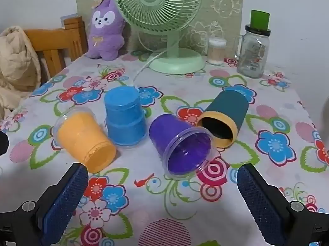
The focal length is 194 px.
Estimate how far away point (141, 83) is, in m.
0.472
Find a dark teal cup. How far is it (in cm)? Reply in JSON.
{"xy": [222, 118], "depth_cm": 27.1}
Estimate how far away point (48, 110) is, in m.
0.385
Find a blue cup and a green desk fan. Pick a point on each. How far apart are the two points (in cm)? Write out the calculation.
Blue cup: pixel (124, 118), depth ≈ 27.3 cm
Green desk fan: pixel (161, 7), depth ≈ 38.1 cm
Difference in the image plane ≈ 24.4 cm
Depth difference = 38.1 - 27.3 = 10.8 cm
Distance = √(difference in the image plane² + depth difference²) = √(24.4² + 10.8²) = 26.7 cm
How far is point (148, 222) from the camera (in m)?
0.203
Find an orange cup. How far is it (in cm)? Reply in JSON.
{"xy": [85, 140], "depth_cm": 24.0}
